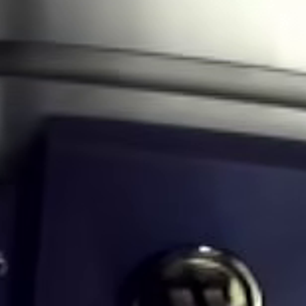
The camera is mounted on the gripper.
What's the as-the-crow-flies distance from the surface at (92,271) to the dark blue housing at (195,195)?

1.2 inches.

Could you estimate how far the metal bearing at (209,259) is from the camera?

6.9 inches.

Could you estimate how far the dark blue housing at (195,195) is from the camera?

6.8 inches.

